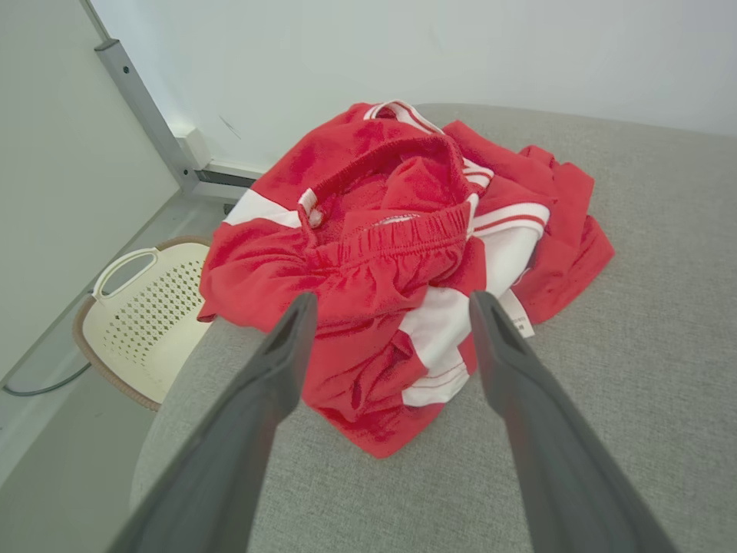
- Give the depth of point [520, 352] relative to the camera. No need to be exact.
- 8 centimetres
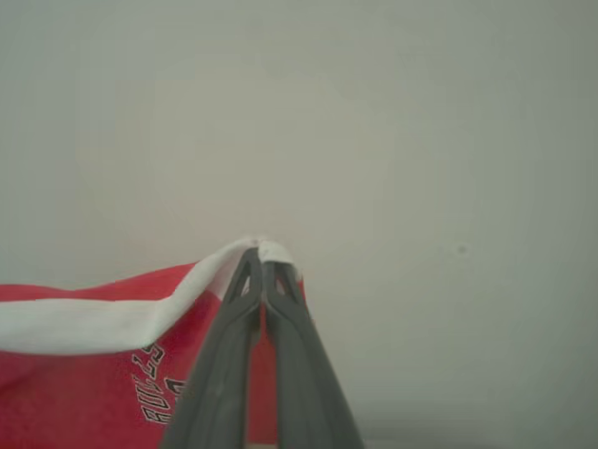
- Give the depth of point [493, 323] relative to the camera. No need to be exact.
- 41 centimetres
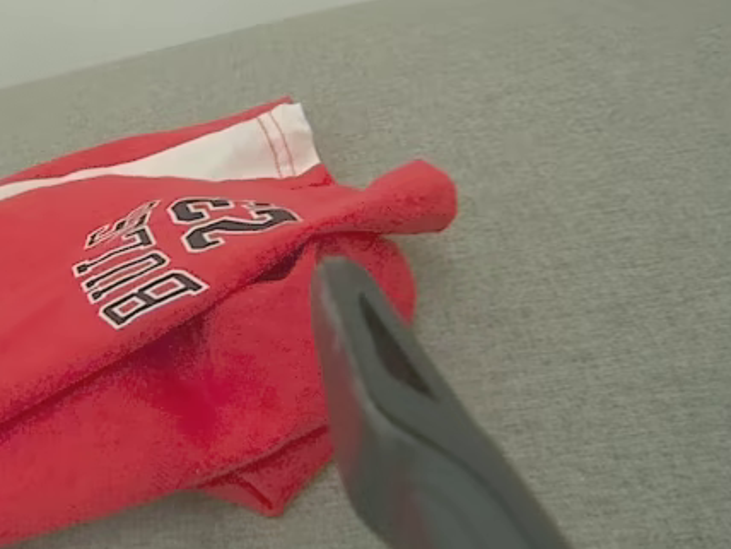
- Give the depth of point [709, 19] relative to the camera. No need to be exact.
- 38 centimetres
